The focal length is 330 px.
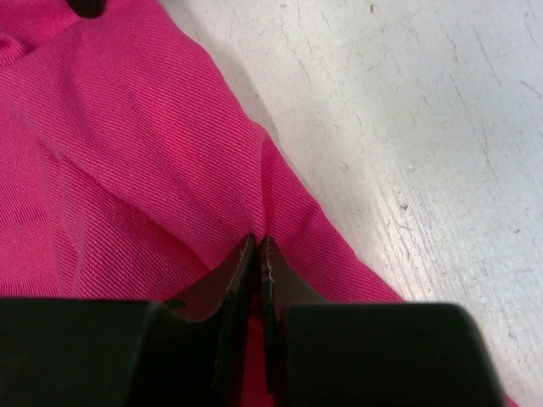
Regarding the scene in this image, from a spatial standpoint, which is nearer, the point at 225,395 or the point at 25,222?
the point at 225,395

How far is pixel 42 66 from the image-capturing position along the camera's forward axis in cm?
14.9

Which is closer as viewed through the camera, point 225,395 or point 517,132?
point 225,395

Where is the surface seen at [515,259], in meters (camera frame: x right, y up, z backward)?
(0.100, -0.021, -0.135)

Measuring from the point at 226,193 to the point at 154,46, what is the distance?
0.244 ft

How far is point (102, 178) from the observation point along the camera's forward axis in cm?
13.8

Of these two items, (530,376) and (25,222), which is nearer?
(530,376)

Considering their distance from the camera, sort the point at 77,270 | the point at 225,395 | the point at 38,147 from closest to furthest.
the point at 225,395, the point at 77,270, the point at 38,147

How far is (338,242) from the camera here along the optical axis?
14.1 cm

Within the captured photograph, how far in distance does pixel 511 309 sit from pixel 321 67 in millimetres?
133

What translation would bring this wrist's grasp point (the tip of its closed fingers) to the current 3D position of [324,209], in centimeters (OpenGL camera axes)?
(3.1, 1.6, -0.4)

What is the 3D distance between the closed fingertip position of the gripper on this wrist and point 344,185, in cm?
4.8

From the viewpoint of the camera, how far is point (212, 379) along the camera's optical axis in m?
0.062

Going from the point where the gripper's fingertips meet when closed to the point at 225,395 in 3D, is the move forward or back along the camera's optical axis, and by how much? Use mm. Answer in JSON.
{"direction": "back", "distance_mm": 77}

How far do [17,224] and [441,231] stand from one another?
19.7cm

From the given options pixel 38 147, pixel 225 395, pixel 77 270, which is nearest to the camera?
pixel 225 395

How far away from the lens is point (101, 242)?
0.431ft

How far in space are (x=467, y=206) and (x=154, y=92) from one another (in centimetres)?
14.2

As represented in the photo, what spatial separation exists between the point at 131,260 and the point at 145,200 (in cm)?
2.5

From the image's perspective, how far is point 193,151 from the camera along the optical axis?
14.1cm

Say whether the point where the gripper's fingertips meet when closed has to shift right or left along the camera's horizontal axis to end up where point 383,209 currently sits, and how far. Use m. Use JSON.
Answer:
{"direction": "right", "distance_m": 0.056}

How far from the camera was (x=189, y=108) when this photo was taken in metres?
0.141

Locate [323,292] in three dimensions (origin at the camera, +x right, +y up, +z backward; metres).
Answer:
(0.021, -0.034, -0.134)

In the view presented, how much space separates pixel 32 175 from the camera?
0.160 m

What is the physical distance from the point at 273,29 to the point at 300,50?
1.8cm

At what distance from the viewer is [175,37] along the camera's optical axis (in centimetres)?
14.5

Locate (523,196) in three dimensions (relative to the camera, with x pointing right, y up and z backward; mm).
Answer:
(104, 5, -135)
